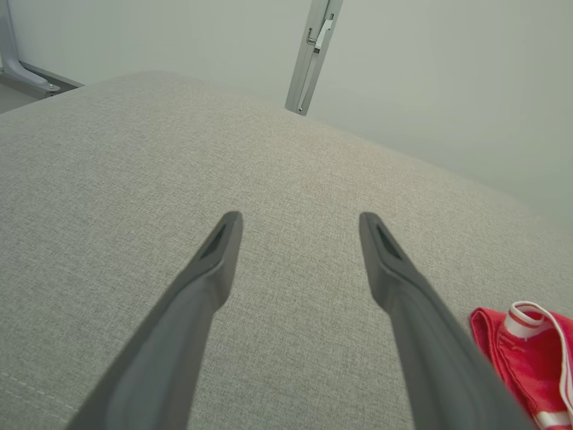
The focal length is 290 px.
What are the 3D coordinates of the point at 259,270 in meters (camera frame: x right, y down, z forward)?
(-0.020, 0.042, 0.222)

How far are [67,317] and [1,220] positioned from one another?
9.9 centimetres

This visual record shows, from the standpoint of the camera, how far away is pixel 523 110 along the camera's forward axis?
1.991 feet

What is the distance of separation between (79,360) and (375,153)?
15.59 inches

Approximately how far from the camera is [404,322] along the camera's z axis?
0.230 feet

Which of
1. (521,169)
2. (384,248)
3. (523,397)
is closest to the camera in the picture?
(384,248)

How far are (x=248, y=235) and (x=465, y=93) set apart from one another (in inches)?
25.39

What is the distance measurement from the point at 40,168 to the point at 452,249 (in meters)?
0.388

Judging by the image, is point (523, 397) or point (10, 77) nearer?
point (523, 397)

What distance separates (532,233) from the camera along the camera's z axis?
0.358 metres

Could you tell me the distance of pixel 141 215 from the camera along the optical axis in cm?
23.4

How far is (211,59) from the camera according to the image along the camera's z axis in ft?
2.400

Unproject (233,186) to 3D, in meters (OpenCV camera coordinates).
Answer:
(-0.051, -0.028, 0.277)

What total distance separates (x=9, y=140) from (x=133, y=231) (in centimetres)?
17.0

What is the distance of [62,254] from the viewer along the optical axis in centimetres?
20.1

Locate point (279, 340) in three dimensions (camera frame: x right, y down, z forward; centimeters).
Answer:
(-0.5, 8.3, 19.5)

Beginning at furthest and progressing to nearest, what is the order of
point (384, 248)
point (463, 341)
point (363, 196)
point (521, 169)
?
point (521, 169) → point (363, 196) → point (384, 248) → point (463, 341)

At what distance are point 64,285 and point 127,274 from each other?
1.48 inches

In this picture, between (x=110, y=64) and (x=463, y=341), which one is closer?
(x=463, y=341)

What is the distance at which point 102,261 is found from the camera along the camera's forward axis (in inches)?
8.02

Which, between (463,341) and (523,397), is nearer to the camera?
(463,341)

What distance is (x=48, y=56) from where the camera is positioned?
2.817ft

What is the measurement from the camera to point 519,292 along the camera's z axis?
10.49 inches
